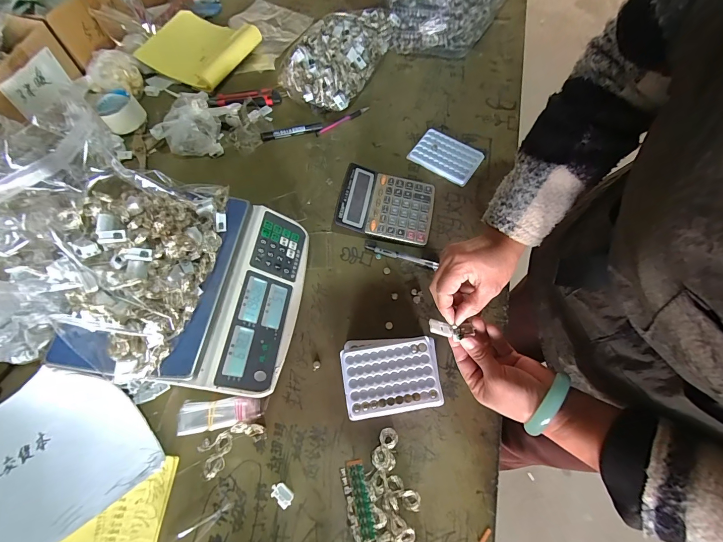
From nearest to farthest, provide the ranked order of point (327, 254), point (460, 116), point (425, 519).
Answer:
point (425, 519), point (327, 254), point (460, 116)

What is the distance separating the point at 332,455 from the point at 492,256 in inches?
13.45

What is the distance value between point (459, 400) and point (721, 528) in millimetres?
265

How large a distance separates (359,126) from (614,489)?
0.68 meters

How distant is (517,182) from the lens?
14.55 inches

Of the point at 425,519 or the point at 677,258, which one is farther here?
the point at 425,519

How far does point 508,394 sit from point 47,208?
547 mm

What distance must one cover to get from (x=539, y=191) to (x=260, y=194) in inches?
18.45

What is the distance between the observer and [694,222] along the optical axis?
150 millimetres

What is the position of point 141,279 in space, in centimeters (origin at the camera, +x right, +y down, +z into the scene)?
(-26.1, 1.0, 38.4)

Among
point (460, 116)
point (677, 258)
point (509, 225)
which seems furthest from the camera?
point (460, 116)

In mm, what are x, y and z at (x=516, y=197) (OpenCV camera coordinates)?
(176, -84, 368)

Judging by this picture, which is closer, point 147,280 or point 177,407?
point 147,280

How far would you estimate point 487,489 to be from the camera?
16.81 inches

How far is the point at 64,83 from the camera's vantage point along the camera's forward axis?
2.093 feet

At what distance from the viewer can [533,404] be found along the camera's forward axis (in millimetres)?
335

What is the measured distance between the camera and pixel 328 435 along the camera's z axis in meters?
0.46

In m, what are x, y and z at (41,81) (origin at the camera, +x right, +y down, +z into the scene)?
(-0.596, -0.353, 0.602)

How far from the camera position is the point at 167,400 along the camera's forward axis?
47.5 cm

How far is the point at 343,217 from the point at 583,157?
1.130 ft

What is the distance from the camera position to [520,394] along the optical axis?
34.1cm

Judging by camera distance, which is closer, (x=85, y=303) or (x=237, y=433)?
(x=85, y=303)

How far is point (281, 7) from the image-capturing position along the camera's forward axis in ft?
2.79
